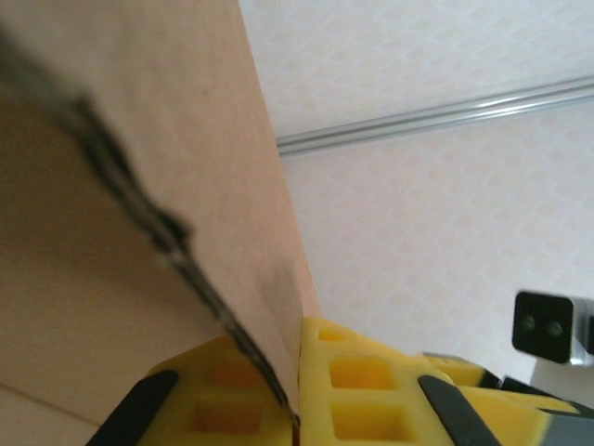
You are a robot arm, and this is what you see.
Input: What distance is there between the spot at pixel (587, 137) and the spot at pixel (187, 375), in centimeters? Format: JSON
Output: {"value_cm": 84.7}
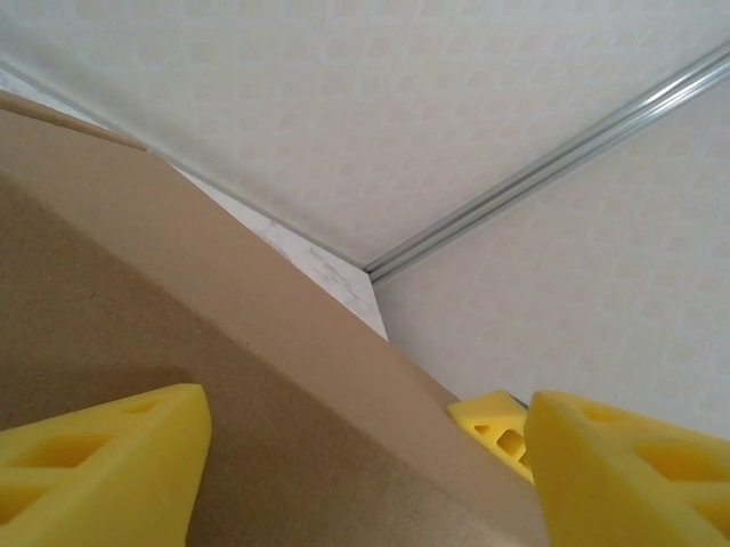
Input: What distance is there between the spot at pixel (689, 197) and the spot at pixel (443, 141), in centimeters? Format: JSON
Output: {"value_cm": 35.4}
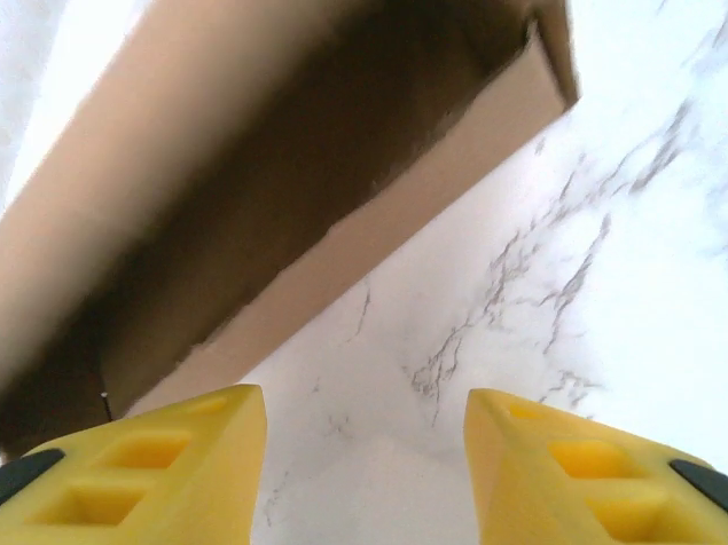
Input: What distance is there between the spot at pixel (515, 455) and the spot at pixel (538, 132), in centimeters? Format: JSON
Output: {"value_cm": 12.1}
